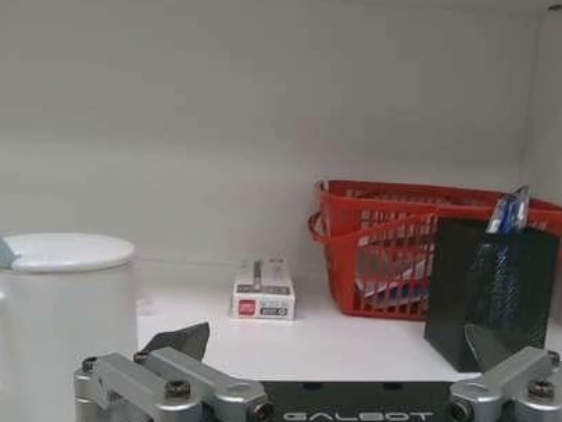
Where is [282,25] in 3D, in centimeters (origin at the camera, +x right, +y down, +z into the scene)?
(0.2, -21.5, 63.2)

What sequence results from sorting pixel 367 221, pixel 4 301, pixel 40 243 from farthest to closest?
pixel 367 221 > pixel 40 243 > pixel 4 301

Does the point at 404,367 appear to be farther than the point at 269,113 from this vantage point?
No

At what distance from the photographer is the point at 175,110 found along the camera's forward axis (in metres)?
0.651

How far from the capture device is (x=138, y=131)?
2.153 ft

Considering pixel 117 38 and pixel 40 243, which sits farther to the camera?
pixel 117 38

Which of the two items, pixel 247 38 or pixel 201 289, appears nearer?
pixel 201 289

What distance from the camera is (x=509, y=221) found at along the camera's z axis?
440mm

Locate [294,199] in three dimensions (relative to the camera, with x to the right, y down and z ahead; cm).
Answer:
(1.8, -1.4, 66.1)

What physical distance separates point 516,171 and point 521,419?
0.589 m

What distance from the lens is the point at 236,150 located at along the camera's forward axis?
0.655 metres

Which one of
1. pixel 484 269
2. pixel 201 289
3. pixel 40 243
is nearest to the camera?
pixel 40 243

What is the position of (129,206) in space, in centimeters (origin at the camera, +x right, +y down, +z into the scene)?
(-18.2, -0.6, 67.0)

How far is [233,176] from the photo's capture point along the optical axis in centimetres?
66.0

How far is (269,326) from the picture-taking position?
1.578ft

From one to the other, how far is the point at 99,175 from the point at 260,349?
0.344 metres

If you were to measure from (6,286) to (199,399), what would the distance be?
0.210 meters

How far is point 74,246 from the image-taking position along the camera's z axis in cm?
32.7

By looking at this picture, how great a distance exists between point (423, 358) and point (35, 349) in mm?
281

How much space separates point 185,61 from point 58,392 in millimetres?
439

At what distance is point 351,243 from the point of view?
0.489 m

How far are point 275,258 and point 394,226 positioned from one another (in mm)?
192

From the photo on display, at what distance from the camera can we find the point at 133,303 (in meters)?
0.340
